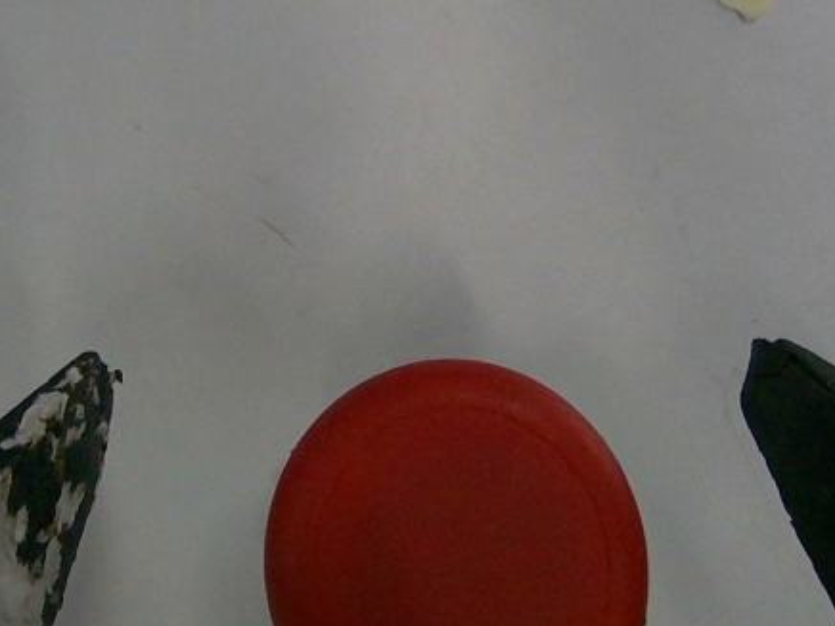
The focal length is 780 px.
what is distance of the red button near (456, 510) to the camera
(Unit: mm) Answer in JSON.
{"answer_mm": 73}

